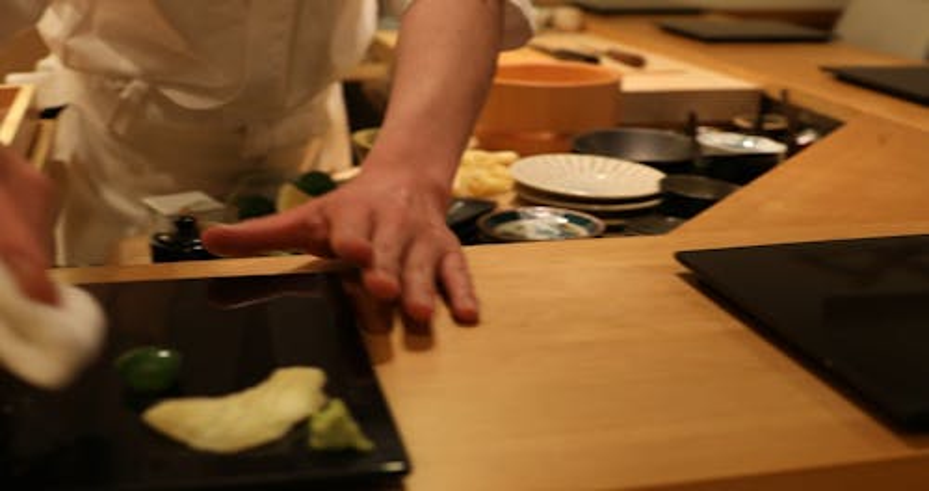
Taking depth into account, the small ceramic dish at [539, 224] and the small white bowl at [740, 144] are 1.2 feet apart.
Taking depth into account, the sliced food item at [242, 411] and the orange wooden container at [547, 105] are 2.5 feet apart.
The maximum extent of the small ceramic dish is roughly 0.4 feet.
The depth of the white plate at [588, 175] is 5.2 feet.
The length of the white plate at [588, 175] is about 0.5 feet.
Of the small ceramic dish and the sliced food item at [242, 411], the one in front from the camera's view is the sliced food item.
